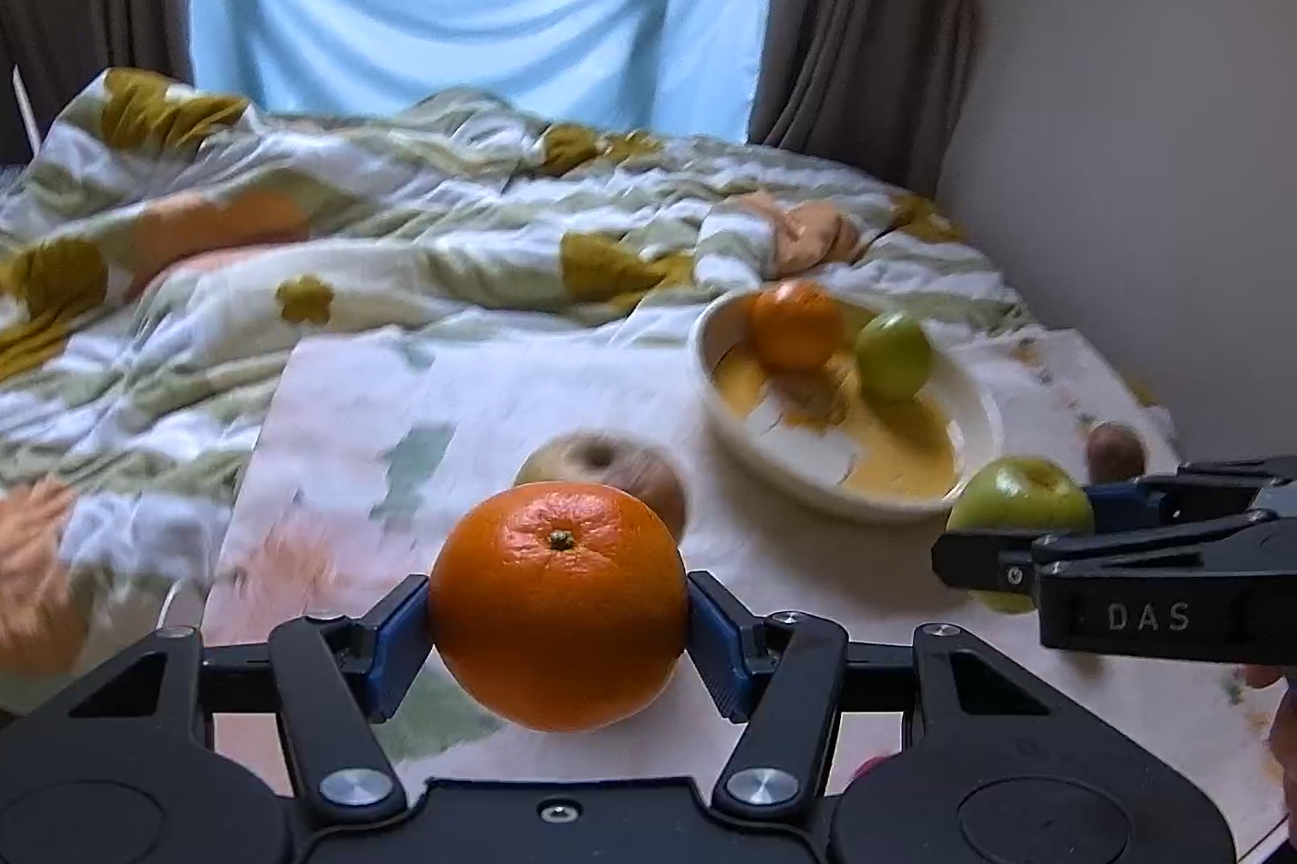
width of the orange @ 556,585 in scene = 4.9 centimeters
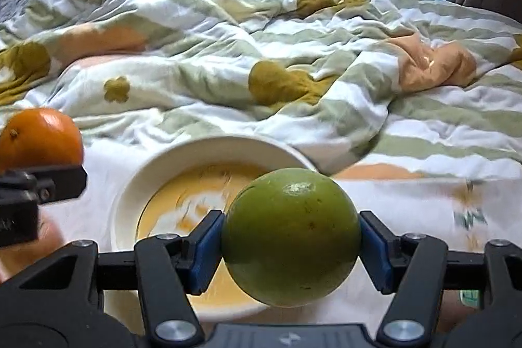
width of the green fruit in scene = 4.4 centimeters
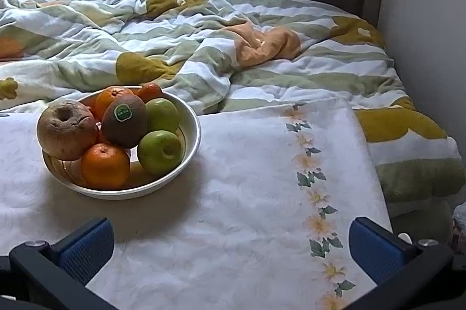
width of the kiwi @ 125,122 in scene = 5.2 centimeters
